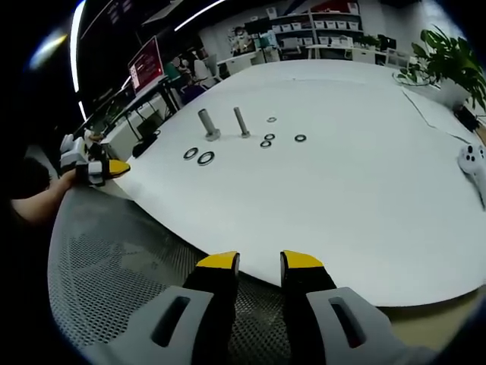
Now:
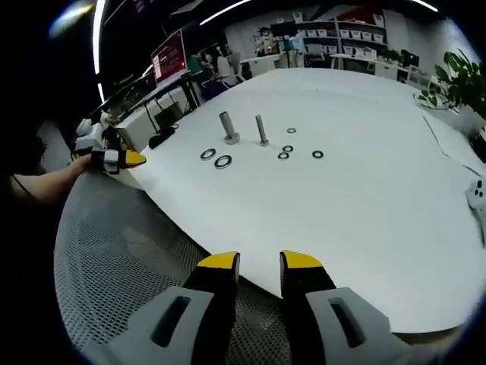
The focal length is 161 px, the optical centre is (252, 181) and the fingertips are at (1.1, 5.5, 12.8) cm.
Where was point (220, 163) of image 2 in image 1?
[203, 160]
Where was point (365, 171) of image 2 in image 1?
[351, 150]
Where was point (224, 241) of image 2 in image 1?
[217, 240]
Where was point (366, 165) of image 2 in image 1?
[351, 144]
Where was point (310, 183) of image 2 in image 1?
[295, 167]
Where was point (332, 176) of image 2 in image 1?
[318, 158]
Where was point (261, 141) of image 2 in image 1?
[242, 133]
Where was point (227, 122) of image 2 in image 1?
[206, 120]
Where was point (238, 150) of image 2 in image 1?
[220, 145]
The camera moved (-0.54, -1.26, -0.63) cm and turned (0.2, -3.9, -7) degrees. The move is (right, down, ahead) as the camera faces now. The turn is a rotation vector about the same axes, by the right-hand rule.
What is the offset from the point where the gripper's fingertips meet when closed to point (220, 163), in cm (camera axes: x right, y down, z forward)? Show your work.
Match in image 1: (203, 160)
Lens distortion: small
Without the rotation = (203, 160) rotated by (-0.2, 3.9, 7) degrees = (218, 156)
Shift in y = 156 - 163 = -7 px, too small to triangulate
Depth ≈ 29.3 cm
Right of the camera = (x - centre x) * depth / focal length = (220 - 252) * 29.3 / 161 = -5.8 cm
Down from the camera = (y - centre y) * depth / focal length = (163 - 181) * 29.3 / 161 = -3.3 cm
Offset = (right, down, depth) - fingertips = (-5.8, -3.3, 29.3) - (1.1, 5.5, 12.8) = (-6.9, -8.8, 16.5) cm
If I closed now, would that point be between the fingertips? no
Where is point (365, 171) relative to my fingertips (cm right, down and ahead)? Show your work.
Match in image 1: (351, 150)
Lens distortion: too large to triangulate
Depth ≈ 19.8 cm
Right of the camera ≈ 17.0 cm
Down from the camera ≈ -1.6 cm
Offset = (right, down, depth) - fingertips = (17.0, -1.6, 19.8) - (1.1, 5.5, 12.8) = (15.9, -7.1, 7.0) cm
If I closed now, would that point be between the fingertips? no
